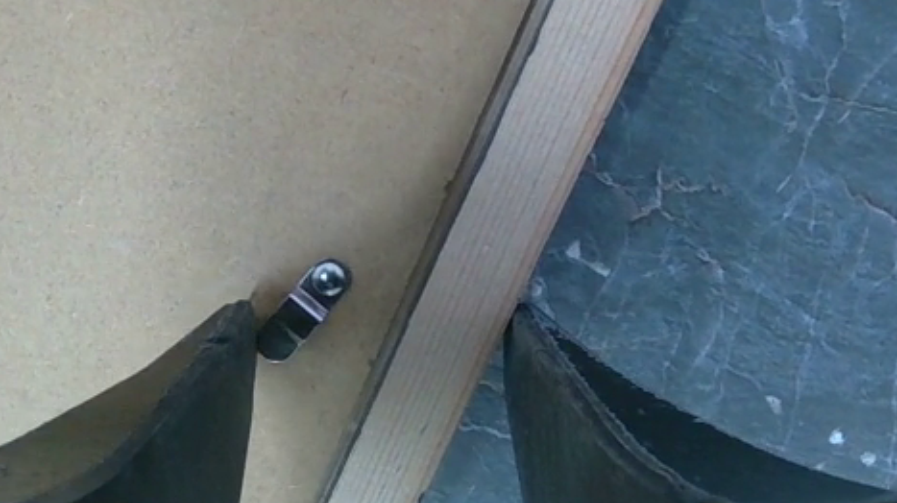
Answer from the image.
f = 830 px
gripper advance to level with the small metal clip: 7 millimeters.
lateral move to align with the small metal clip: Left 10 millimeters.
